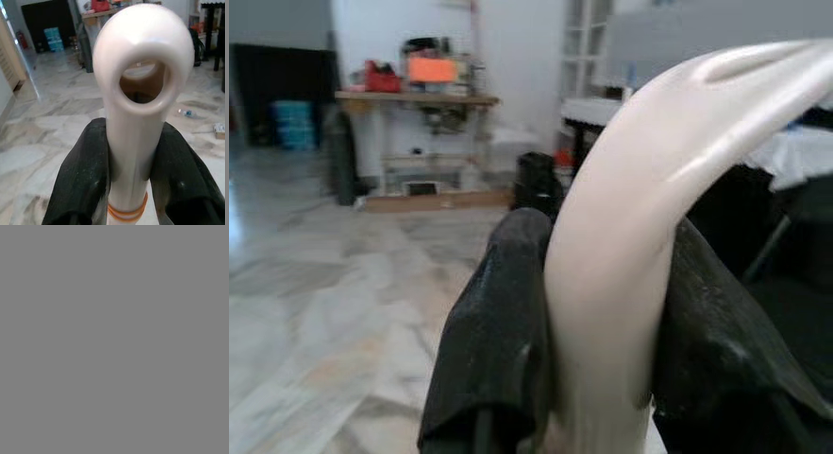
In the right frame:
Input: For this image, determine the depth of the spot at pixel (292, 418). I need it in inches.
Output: about 37.6 in
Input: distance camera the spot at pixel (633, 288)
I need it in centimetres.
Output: about 5.9 cm
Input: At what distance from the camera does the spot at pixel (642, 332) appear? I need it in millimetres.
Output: about 62 mm
